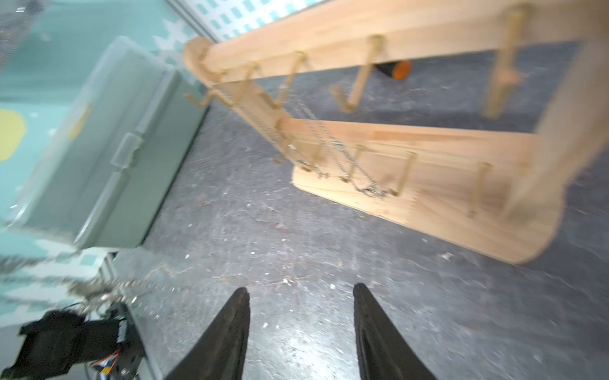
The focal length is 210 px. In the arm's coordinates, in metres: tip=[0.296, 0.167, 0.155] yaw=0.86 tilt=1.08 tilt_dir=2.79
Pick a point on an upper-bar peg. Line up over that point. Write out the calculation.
Upper-bar peg: pixel (377, 46)
Spot straight below the gripper: (385, 309)
Gap right in the picture ≈ 0.058 m (measured parallel to the ground, though from here the point appears left of the landing spot)
Gap up in the picture ≈ 0.086 m
Picture right, in the arm's axes = (cos(yaw), sin(yaw)) = (cos(0.86), sin(0.86)) = (0.652, 0.758)
Picture up, in the arm's axes = (-sin(yaw), cos(yaw)) = (-0.758, 0.652)
Move = gap right * picture right + gap up * picture up = 0.058 * (0.652, 0.758) + 0.086 * (-0.758, 0.652) = (-0.027, 0.100) m
Goal = tip + move = (0.296, 0.167) + (-0.027, 0.100) = (0.269, 0.267) m
Distance to move = sqrt((-0.027)^2 + 0.100^2) = 0.104 m
Lined up already (within 0.02 m)? 0.104 >= 0.02, so no
